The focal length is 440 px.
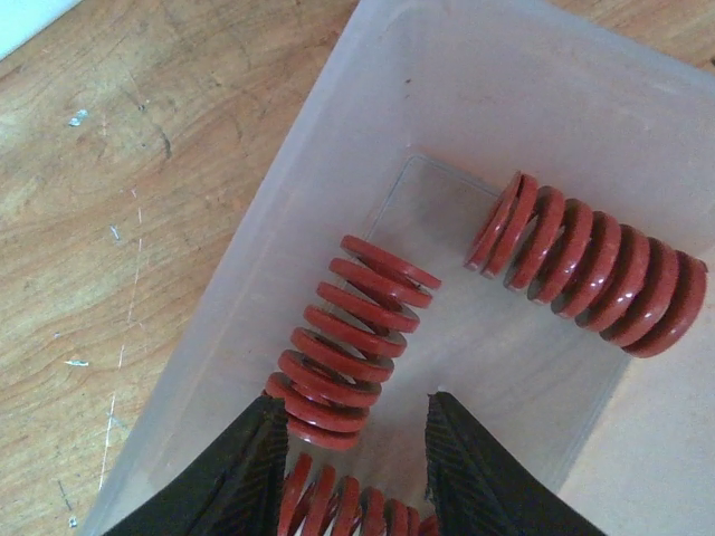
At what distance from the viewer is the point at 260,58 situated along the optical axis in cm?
14.6

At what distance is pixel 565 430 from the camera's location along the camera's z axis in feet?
0.433

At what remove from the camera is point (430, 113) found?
13.5 centimetres

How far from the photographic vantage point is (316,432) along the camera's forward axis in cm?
10.8

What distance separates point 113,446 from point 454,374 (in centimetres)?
11.7

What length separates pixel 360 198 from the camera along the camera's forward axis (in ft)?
0.457

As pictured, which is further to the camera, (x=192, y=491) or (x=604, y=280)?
(x=604, y=280)

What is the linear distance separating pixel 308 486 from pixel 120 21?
16.7 cm

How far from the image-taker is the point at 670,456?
0.129 meters

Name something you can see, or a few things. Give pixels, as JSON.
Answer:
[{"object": "translucent bin", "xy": [280, 223]}]

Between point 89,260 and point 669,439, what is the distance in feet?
0.643

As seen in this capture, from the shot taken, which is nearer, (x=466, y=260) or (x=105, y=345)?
(x=466, y=260)

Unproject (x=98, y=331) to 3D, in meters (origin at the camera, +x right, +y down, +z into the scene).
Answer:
(-0.088, 0.023, 0.149)

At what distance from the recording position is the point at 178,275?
0.146 m

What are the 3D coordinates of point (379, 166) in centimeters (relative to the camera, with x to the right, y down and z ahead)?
(0.8, -3.2, 13.9)

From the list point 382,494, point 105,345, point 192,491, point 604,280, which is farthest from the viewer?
point 105,345

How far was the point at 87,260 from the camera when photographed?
150mm

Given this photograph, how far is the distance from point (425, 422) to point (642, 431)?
0.215 feet
